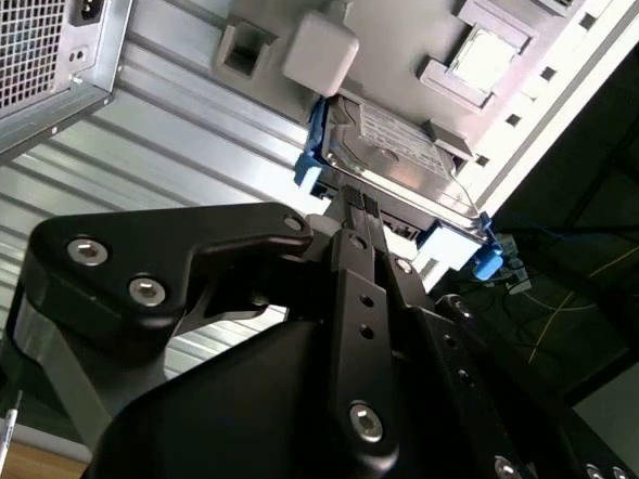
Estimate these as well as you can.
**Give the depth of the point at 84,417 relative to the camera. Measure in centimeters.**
6.7

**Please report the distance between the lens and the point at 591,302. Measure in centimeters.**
145.1

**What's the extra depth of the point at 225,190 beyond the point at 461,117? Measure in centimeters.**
5.7

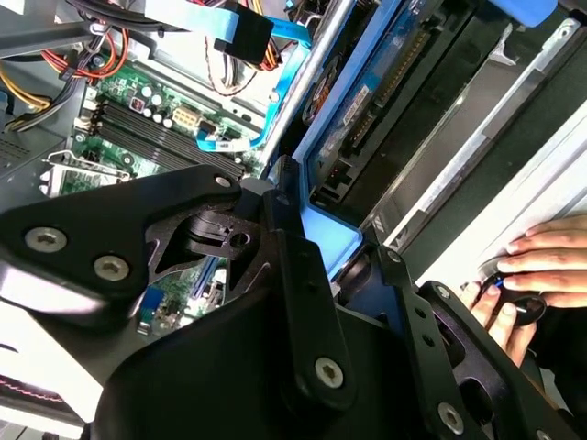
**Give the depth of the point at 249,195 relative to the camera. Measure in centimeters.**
11.7

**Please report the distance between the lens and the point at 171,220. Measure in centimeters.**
8.8

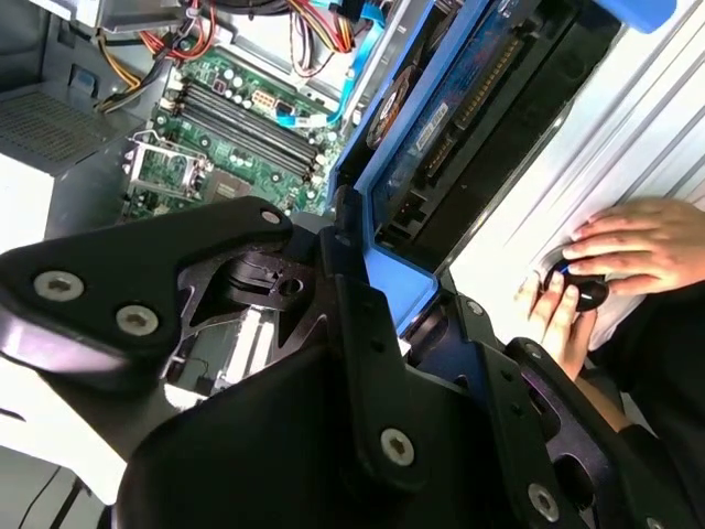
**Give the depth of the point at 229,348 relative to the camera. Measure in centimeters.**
45.9

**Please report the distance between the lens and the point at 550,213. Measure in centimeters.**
47.4

